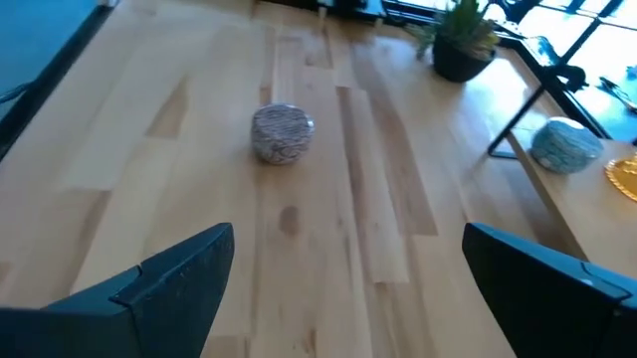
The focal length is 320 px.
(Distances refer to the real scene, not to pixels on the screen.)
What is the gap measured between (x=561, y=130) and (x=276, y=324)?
352mm

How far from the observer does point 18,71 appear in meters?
0.342

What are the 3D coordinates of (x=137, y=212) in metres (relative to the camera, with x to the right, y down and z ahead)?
(-0.162, 0.028, 0.277)

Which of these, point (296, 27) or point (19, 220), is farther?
point (296, 27)

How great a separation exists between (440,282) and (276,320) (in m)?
0.154

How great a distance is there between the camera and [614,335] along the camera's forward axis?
58 millimetres

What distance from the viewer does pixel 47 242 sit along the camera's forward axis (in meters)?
0.247

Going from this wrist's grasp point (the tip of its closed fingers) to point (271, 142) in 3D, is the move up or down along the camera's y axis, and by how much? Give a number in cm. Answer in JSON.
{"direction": "up", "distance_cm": 5.4}

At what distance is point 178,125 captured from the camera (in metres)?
0.347

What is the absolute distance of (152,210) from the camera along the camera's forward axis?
28.1 cm

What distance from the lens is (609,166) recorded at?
388mm

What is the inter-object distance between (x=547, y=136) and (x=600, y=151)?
5.1 centimetres

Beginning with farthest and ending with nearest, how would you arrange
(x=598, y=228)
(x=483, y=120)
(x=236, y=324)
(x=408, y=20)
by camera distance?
1. (x=408, y=20)
2. (x=483, y=120)
3. (x=598, y=228)
4. (x=236, y=324)

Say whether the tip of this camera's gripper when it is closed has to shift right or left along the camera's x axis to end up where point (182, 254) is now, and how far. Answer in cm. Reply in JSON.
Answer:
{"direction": "left", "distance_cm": 4.6}

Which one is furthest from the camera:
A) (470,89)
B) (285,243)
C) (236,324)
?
(470,89)

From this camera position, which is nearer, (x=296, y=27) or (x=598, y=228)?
(x=598, y=228)

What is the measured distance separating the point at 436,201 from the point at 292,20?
38.9 cm

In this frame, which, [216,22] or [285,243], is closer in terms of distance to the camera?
[285,243]

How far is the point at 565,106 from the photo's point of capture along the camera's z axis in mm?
554

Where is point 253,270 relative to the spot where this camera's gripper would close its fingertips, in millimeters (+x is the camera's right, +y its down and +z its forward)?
(-70, 57, 159)

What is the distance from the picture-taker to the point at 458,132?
44.9 cm

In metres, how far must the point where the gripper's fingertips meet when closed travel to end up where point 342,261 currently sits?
0.190

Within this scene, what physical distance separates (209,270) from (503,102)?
1.852 feet

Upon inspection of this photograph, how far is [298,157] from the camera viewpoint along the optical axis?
336 millimetres

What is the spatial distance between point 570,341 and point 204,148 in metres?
0.329

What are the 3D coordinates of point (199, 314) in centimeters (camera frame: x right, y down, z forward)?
(-3.2, 3.5, 8.3)

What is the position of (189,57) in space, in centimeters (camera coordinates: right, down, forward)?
(-17.9, -16.2, 42.3)
